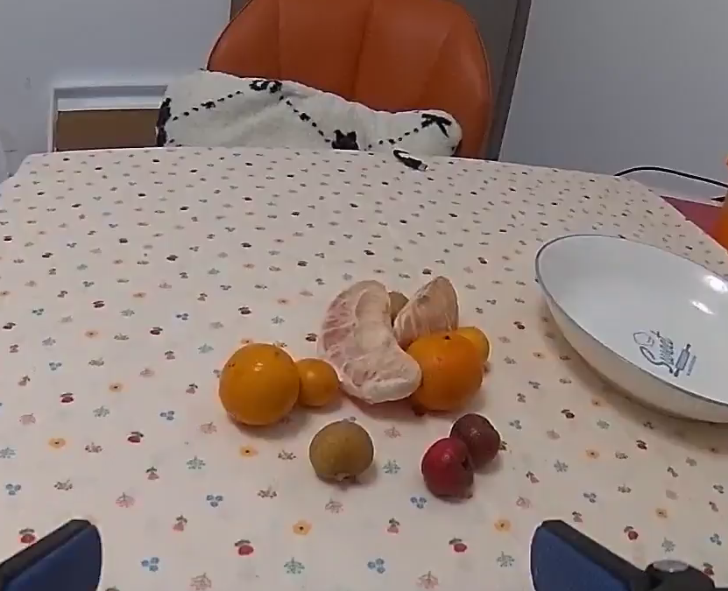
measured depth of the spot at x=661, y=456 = 32.3 cm
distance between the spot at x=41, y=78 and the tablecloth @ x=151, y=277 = 150.5 cm
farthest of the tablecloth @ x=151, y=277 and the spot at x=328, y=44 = the spot at x=328, y=44
